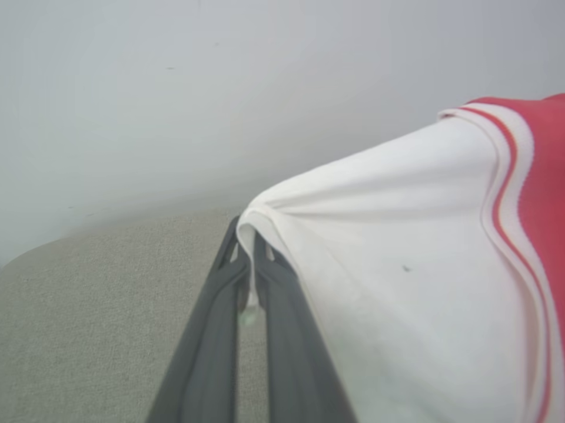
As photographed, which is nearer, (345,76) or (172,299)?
(172,299)

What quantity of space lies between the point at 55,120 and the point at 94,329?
0.35 m

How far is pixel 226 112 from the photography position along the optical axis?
1.570 feet

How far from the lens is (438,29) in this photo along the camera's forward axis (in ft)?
1.48

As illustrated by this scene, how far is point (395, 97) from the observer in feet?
1.69

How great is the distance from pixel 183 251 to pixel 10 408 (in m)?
0.21

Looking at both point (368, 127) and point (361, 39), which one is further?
point (368, 127)

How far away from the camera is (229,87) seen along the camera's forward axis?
45.2 cm

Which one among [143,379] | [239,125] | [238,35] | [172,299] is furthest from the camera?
[239,125]

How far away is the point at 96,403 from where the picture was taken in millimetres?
236

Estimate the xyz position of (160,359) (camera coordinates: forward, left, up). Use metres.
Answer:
(0.260, 0.112, -0.137)

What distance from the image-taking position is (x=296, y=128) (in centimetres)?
52.1

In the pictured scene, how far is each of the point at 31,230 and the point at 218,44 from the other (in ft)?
1.80

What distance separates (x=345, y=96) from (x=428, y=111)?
0.566 feet

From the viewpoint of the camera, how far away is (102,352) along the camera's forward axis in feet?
0.88

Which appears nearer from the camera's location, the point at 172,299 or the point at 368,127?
the point at 172,299

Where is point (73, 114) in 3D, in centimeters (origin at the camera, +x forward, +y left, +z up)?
(43.4, 33.7, 15.7)

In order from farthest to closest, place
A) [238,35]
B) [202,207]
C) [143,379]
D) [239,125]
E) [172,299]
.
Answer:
[202,207] → [239,125] → [238,35] → [172,299] → [143,379]

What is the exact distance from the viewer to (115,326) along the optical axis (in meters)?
0.29

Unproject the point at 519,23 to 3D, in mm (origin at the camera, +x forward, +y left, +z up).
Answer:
(466, -395, 313)

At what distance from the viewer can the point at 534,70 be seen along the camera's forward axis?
0.53m

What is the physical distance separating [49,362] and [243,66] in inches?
17.46

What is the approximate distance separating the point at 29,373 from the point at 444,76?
2.304ft
